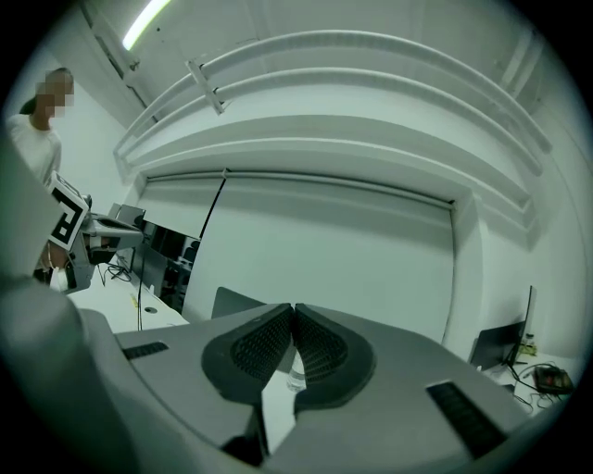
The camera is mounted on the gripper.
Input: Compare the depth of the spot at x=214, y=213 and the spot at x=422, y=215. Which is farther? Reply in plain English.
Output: Between the spot at x=214, y=213 and the spot at x=422, y=215, the one lying at greater depth is the spot at x=214, y=213.
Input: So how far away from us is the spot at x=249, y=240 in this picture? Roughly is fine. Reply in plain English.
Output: The range from the camera to the spot at x=249, y=240 is 34 inches.
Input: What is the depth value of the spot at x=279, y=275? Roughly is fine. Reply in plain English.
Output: The camera sees the spot at x=279, y=275 at a depth of 30 inches.
